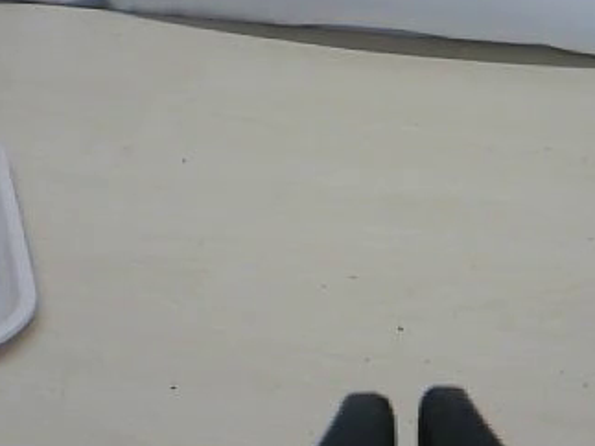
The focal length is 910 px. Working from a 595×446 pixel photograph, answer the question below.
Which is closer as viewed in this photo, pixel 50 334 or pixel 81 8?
pixel 50 334

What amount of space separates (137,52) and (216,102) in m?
0.102

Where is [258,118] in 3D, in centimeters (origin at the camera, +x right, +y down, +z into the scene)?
(-2.4, -6.6, 58.6)

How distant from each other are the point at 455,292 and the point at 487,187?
0.102 metres

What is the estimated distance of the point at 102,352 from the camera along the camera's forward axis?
40.3 centimetres

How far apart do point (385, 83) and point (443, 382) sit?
0.297 m

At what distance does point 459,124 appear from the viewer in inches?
22.83

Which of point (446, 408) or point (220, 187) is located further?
point (220, 187)

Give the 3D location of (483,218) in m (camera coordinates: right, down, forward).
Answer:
(0.101, -0.003, 0.487)

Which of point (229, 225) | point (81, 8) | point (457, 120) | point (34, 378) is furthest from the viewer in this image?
point (81, 8)

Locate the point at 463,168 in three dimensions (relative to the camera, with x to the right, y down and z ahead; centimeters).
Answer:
(9.8, -3.2, 53.1)

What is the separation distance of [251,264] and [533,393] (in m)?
0.154

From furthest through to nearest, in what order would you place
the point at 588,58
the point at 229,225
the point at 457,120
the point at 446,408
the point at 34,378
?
1. the point at 588,58
2. the point at 457,120
3. the point at 229,225
4. the point at 34,378
5. the point at 446,408

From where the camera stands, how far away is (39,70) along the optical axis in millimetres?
646

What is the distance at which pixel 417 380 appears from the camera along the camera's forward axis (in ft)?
1.259

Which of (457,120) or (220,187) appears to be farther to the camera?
(457,120)

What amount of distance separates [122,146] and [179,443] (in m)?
0.245

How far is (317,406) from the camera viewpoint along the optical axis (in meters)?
0.372

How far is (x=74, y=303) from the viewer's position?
1.418 feet

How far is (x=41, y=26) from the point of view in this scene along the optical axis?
71.2cm

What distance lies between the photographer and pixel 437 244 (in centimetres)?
46.8

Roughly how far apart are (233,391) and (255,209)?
0.140 meters

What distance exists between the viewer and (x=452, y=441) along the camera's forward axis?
9.7 centimetres
